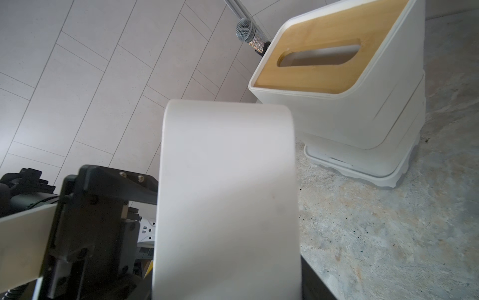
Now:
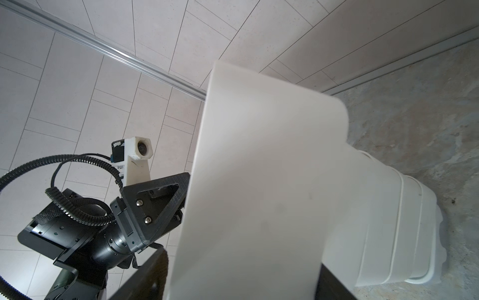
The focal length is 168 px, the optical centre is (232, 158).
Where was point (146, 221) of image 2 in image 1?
moved
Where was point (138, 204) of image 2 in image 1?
moved
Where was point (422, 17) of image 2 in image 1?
out of view
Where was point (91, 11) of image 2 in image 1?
out of view
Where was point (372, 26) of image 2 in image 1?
out of view
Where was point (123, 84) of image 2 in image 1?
out of view
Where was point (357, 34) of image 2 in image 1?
out of view
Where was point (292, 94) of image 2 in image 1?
moved
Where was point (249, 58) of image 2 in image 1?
out of view
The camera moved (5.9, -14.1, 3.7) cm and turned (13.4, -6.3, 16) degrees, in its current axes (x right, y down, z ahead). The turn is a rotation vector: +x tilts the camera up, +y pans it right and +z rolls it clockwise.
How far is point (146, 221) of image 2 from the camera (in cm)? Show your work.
Match in image 1: it moved, so can't triangulate
Depth by eye ≈ 18.5 cm
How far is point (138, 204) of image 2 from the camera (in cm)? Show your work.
Match in image 1: it moved, so can't triangulate
Depth by eye ≈ 18.8 cm
